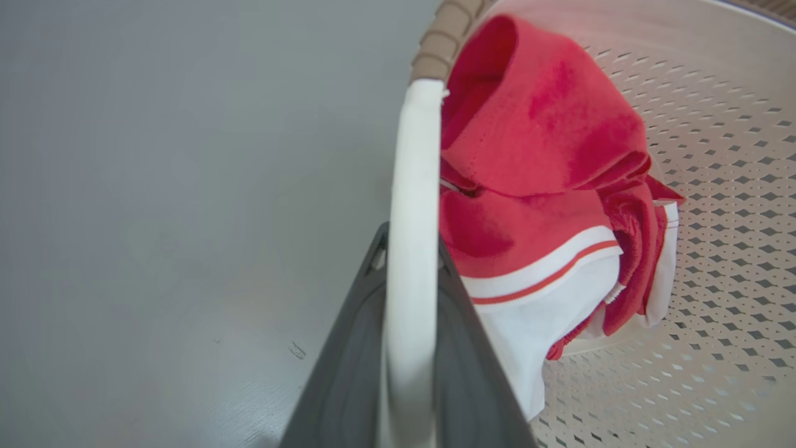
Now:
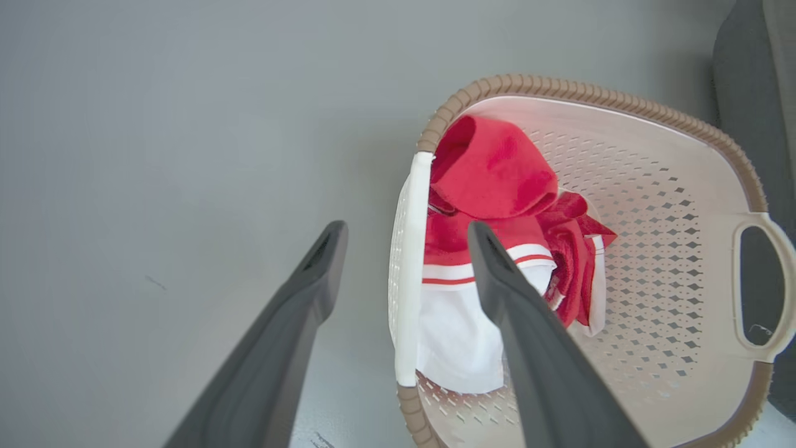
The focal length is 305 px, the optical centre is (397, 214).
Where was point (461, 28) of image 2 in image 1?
out of view
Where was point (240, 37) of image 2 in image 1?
out of view
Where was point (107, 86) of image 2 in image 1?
[119, 38]
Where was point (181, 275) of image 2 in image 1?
[185, 184]
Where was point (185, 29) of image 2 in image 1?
out of view
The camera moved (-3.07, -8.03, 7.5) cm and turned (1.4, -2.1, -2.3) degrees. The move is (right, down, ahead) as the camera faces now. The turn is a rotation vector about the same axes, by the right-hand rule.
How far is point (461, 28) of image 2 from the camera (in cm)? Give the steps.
Same point in image 1: out of view, so can't triangulate
Depth by eye ≈ 32.7 cm
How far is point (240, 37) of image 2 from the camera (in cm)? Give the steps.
Same point in image 1: out of view, so can't triangulate
Depth by eye ≈ 26.9 cm
